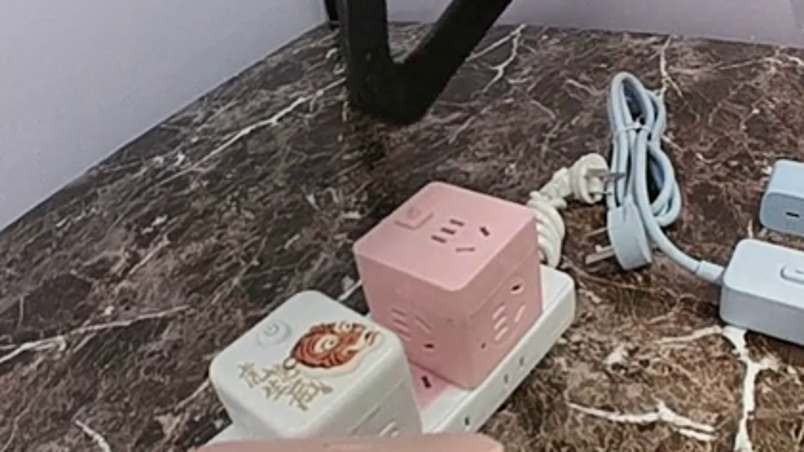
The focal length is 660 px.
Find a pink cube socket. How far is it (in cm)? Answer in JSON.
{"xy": [448, 267], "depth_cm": 25.3}
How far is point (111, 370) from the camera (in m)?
0.374
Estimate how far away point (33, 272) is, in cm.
49.2
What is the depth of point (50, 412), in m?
0.351
